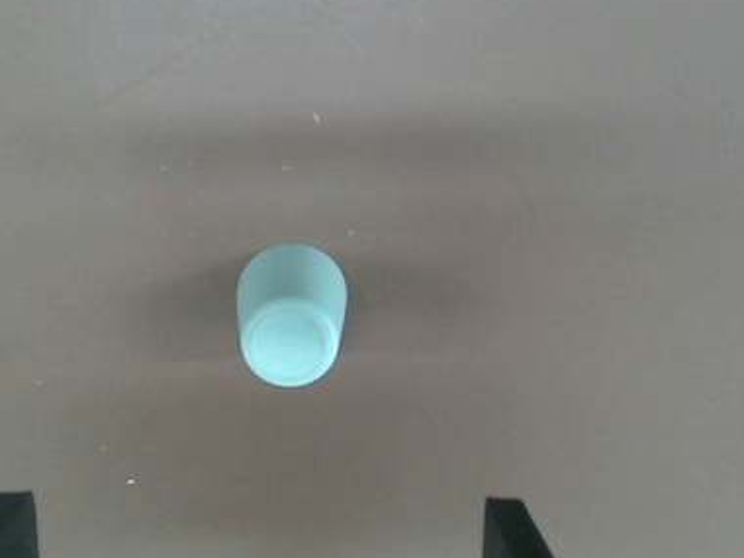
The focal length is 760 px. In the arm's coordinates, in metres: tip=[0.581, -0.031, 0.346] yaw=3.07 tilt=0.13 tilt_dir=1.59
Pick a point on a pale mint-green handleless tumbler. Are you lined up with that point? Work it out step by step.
Pale mint-green handleless tumbler: pixel (294, 290)
Spot straight below the gripper: (289, 202)
Offset right in the picture ≈ 0.003 m
Offset up in the picture ≈ -0.039 m
Picture right, in the arm's axes = (cos(yaw), sin(yaw)) = (cos(3.07), sin(3.07)) = (-0.997, 0.072)
Picture up, in the arm's axes = (-sin(yaw), cos(yaw)) = (-0.072, -0.997)
Move = offset right × picture right + offset up × picture up = 0.003 × (-0.997, 0.072) + (-0.039) × (-0.072, -0.997) = (0.000, 0.039) m
Goal = tip + move = (0.581, -0.031) + (0.000, 0.039) = (0.581, 0.008) m
Distance to move = √(0.000² + 0.039²) = 0.039 m
Lined up (within 0.02 m)? 0.039 ≥ 0.02, so no
